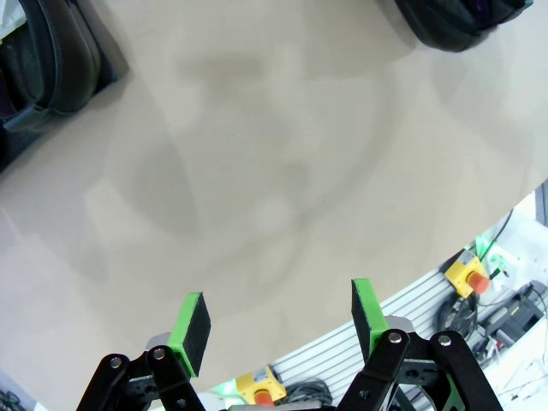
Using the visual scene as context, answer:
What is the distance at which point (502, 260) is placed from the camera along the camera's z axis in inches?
22.49

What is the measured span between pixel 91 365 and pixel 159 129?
1.125 feet

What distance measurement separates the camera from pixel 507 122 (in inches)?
14.29

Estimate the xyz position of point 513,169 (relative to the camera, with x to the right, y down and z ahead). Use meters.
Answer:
(0.382, -0.065, 0.393)

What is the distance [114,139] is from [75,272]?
0.16 meters

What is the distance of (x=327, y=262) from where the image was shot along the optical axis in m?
0.37

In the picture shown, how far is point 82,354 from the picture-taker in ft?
1.13

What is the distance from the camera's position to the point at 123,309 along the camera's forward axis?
0.33 meters

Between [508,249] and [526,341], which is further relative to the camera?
[526,341]

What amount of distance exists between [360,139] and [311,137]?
5.7 cm

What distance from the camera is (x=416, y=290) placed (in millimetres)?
604

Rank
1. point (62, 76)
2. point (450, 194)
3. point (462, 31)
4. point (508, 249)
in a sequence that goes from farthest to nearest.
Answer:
point (508, 249)
point (450, 194)
point (462, 31)
point (62, 76)

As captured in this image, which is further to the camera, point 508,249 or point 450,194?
point 508,249

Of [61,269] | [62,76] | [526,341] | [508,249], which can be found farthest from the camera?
[526,341]

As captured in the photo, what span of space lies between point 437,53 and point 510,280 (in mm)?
583

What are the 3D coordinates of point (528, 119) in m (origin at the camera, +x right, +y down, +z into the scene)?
(0.415, -0.149, 0.371)

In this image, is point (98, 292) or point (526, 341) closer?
point (98, 292)

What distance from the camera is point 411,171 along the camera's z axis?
1.158 ft

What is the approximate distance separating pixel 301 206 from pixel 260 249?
0.216 feet

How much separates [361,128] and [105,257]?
0.32 metres

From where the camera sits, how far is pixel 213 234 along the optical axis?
32.8cm

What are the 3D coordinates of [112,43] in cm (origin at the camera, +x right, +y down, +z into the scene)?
(-15.9, -16.3, 24.3)

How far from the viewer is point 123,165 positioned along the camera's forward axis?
0.937ft
